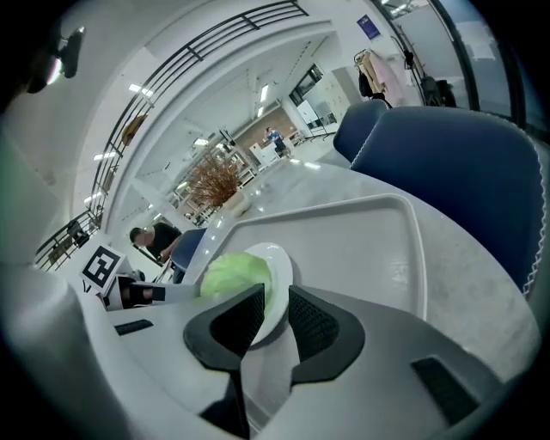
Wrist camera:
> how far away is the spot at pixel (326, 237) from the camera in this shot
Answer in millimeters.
Its depth is about 163 millimeters.
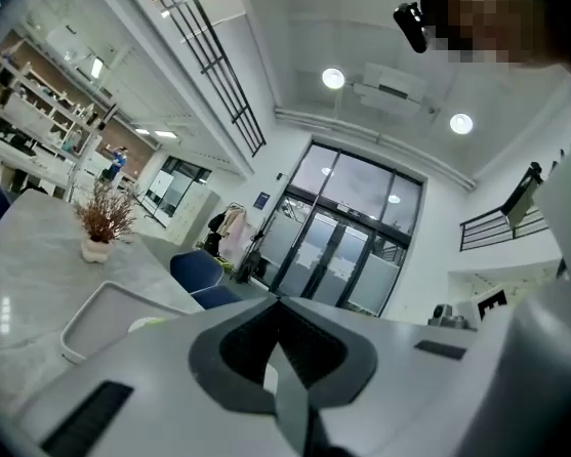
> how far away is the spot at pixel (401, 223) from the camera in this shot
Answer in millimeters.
Its depth is about 3495 millimeters.
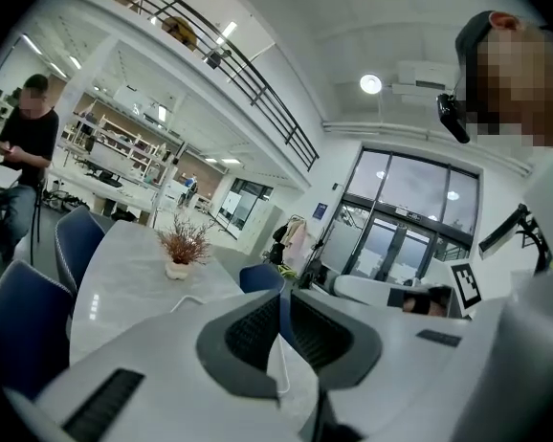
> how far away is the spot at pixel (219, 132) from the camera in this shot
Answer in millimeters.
Its depth is about 3436 millimeters.
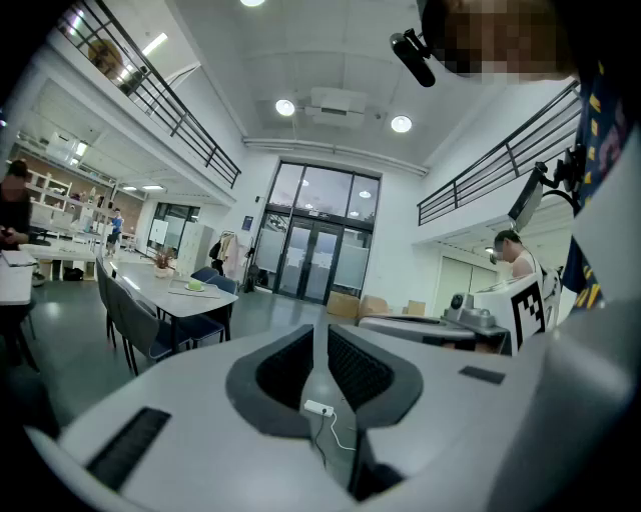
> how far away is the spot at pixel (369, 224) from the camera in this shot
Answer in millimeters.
Its depth is about 4553 millimeters.
